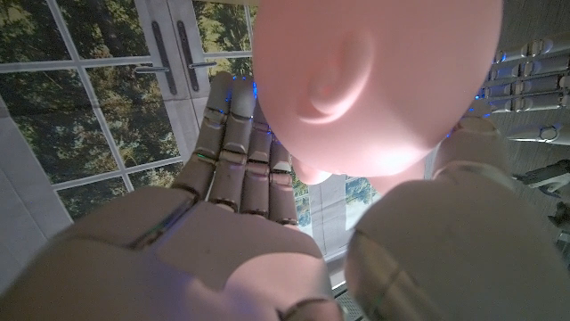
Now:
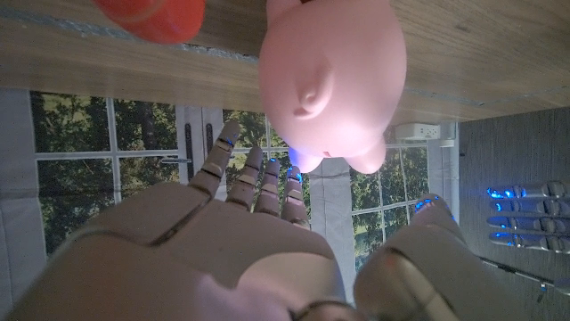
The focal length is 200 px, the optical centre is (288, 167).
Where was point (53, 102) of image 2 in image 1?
out of view
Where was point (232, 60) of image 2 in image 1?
out of view
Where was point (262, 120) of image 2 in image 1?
[242, 16]
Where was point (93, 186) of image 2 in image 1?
[67, 103]
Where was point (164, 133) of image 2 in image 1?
[129, 35]
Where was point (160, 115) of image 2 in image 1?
[118, 10]
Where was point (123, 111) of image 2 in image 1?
[69, 5]
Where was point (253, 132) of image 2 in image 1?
[233, 31]
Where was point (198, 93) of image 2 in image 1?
out of view
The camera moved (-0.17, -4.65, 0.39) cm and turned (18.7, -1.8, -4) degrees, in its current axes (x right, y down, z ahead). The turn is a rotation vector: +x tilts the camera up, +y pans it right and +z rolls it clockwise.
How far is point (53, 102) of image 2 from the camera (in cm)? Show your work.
Same point in image 1: out of view, so can't triangulate
Depth ≈ 36.6 cm
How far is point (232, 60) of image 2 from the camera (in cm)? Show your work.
Same point in image 1: out of view, so can't triangulate
Depth ≈ 25.1 cm
